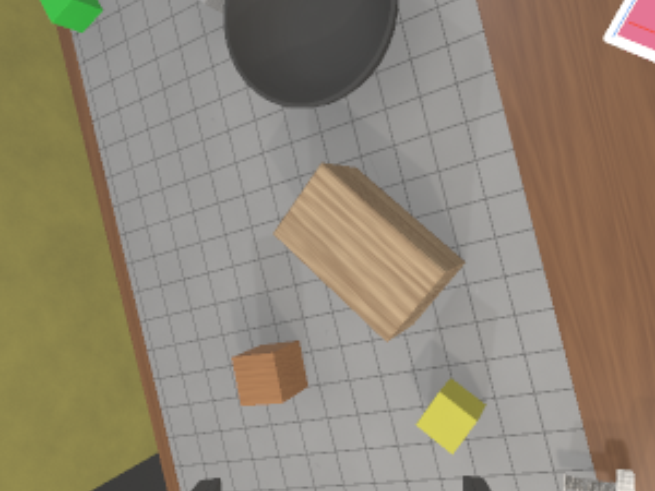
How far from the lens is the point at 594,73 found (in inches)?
12.17

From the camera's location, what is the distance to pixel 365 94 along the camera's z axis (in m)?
0.378

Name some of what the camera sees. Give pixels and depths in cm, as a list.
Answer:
- block (367, 249): 32.7 cm
- bowl (311, 7): 38.8 cm
- bolt (610, 487): 30.9 cm

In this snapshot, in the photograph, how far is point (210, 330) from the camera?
45.8cm

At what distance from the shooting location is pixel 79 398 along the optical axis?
72.7cm

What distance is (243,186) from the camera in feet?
1.416

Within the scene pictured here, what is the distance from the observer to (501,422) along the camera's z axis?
35.1cm

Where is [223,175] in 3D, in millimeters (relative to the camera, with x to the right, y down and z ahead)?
(-80, -55, 440)

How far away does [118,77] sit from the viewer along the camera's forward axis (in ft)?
1.581

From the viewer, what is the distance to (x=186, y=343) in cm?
47.1
